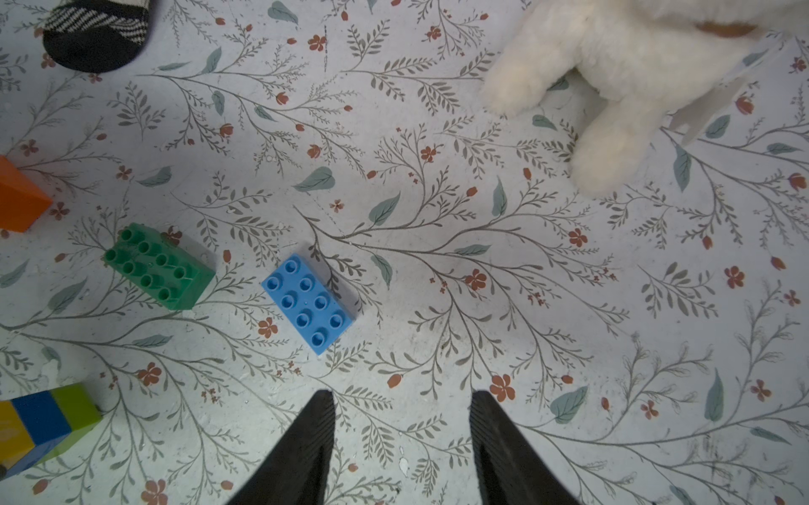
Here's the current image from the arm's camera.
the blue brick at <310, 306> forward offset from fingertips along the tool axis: 3.9 inches.
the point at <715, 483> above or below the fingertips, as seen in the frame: Below.
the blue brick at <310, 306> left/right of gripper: Left.
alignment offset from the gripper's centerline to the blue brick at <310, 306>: 2.6 inches left / 1.4 inches down.
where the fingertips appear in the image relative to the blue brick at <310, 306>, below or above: Below.
